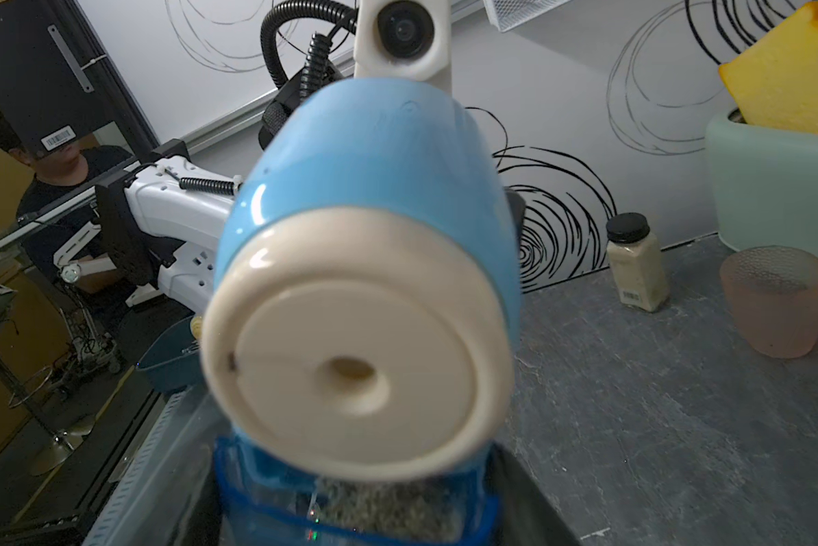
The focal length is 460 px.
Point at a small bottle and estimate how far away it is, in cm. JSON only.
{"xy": [634, 245], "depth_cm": 51.9}
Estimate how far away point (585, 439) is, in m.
0.456
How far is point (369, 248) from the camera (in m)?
0.062
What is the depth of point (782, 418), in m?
0.394
